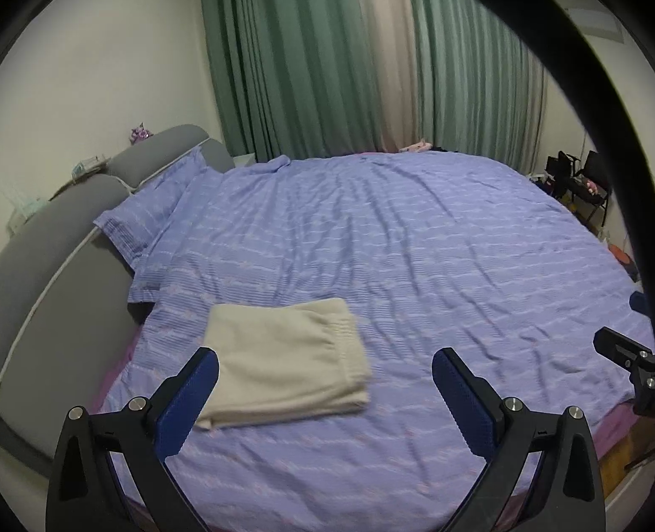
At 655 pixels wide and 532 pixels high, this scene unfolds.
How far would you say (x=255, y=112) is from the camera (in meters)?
1.878

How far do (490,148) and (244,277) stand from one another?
2690 millimetres

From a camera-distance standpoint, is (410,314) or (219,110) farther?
(219,110)

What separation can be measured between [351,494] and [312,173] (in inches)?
47.76

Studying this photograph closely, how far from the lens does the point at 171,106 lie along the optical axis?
1295 mm

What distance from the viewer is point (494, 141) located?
2.033 meters

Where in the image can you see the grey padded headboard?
(54,260)

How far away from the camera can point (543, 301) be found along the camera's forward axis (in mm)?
481

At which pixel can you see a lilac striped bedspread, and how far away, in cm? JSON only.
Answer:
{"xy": [413, 251], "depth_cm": 65.8}

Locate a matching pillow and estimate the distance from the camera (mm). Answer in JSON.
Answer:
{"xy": [147, 209], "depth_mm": 676}

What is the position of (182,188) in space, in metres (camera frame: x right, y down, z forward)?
(-0.559, -0.304, 0.864)

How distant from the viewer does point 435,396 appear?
38.3cm

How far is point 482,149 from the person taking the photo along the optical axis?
209.0cm

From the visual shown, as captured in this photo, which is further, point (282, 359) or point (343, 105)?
point (343, 105)

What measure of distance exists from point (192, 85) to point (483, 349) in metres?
2.410

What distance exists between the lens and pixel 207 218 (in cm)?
68.7

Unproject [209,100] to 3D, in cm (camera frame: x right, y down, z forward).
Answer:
(-104.5, -148.5, 179.8)

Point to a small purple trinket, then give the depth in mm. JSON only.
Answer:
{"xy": [140, 134], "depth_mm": 967}

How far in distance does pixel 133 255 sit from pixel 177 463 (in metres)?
0.583

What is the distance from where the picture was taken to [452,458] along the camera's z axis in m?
0.286

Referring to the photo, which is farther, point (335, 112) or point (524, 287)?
point (335, 112)
